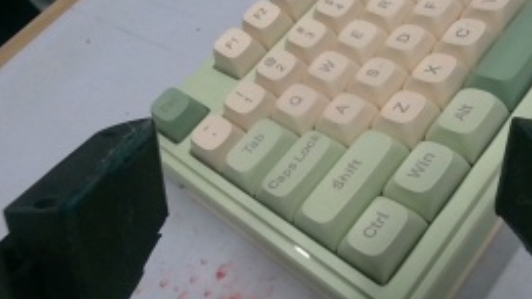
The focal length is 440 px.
Any idea how wide the Ctrl key at <385, 232> is (mm)?
16 mm.
Depth of the green space bar from the viewer (mm)?
145 mm.
Camera distance of the keyboard (mm)?
164 mm.
